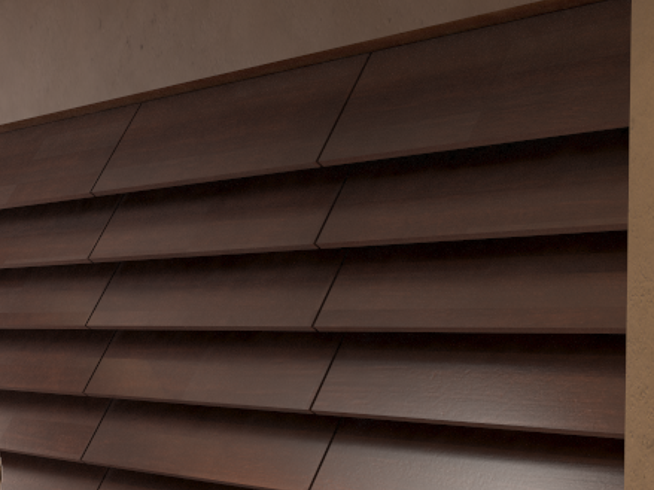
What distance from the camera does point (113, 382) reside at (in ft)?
12.0

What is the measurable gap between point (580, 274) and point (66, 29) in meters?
2.16

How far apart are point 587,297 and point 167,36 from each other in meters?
1.67

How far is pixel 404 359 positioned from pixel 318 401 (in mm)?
246

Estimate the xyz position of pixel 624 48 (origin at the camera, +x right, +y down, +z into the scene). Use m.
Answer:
(0.57, -0.37, 2.53)

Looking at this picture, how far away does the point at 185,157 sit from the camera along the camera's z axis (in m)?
3.50

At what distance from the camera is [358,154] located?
9.65 feet

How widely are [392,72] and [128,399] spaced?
129cm

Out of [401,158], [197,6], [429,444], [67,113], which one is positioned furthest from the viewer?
[67,113]

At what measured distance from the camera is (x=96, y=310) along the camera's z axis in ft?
12.3

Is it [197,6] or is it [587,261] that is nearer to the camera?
[587,261]

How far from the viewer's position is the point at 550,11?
2.76 meters

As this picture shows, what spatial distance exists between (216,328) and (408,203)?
69 cm

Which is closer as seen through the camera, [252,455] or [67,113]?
[252,455]

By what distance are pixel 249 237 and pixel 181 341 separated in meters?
0.46

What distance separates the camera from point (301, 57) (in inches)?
128

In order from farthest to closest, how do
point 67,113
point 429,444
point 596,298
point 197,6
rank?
point 67,113 > point 197,6 > point 429,444 > point 596,298

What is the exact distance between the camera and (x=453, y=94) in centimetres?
283

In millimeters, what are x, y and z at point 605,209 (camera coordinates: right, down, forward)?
(516, -66, 2441)

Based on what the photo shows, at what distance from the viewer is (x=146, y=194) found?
3.75m

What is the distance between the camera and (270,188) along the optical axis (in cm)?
331

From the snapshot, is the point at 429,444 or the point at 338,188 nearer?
the point at 429,444

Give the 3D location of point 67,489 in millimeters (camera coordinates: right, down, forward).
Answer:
(-758, 715, 3856)
